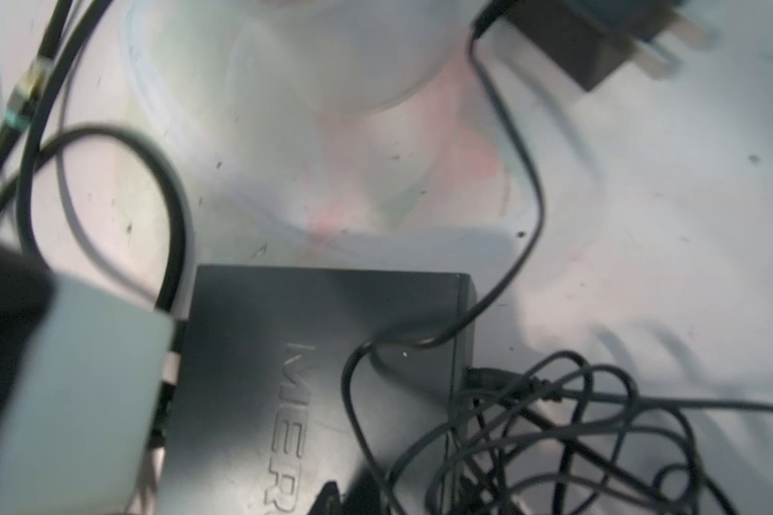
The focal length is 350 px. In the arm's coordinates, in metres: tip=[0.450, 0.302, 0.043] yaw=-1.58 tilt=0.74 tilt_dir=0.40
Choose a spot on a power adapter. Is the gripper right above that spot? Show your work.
Power adapter: at (591, 23)
Where the gripper would land: (386, 498)
Gap right in the image ~ 0.063 m
Gap up in the image ~ 0.124 m
Image right, in the arm's axes = (cos(yaw), sin(yaw)) = (cos(-1.58), sin(-1.58)) = (-0.009, -1.000)
Image up, in the arm's axes = (-sin(yaw), cos(yaw)) = (1.000, -0.009)
Move = gap right * image right + gap up * image up = 0.063 * (-0.009, -1.000) + 0.124 * (1.000, -0.009) = (0.123, -0.064) m
Target = tip + move = (0.450, 0.302) + (0.123, -0.064) = (0.573, 0.238) m
Distance to move = sqrt(0.123**2 + (-0.064)**2) = 0.139 m
Lined up (within 0.02 m)? 0.139 >= 0.02, so no
